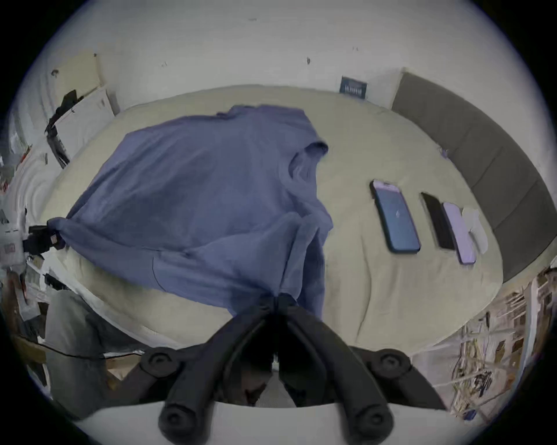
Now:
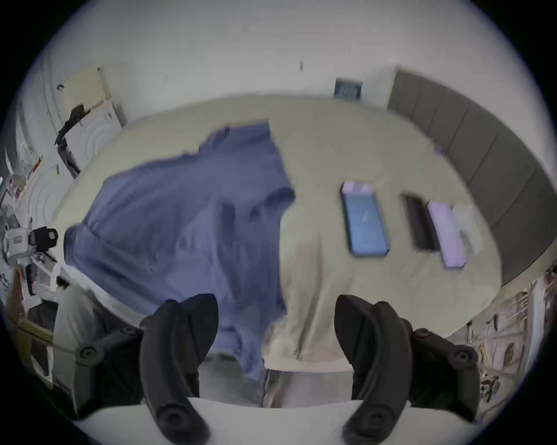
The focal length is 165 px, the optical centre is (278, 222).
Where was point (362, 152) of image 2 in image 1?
[382, 150]
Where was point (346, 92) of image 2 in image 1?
[351, 90]
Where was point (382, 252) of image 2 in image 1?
[416, 249]
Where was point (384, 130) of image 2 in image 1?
[395, 131]
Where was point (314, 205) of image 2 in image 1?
[351, 200]
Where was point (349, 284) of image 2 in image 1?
[394, 279]
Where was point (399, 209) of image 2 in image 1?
[421, 207]
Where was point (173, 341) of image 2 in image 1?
on the gripper
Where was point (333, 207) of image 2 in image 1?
[369, 203]
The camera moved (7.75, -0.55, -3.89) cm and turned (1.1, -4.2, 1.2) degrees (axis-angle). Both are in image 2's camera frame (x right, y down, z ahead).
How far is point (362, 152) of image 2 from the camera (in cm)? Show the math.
Match in image 1: (382, 150)
Lens distortion: too large to triangulate
Estimated depth ≈ 38.7 cm
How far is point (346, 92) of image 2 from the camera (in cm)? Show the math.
Match in image 1: (351, 90)
Lens distortion: too large to triangulate
Estimated depth ≈ 78.7 cm
